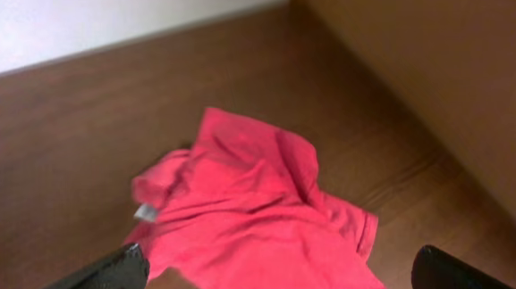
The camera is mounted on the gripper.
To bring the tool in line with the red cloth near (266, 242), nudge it left.
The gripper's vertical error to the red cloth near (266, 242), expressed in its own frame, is 14.4 cm down.
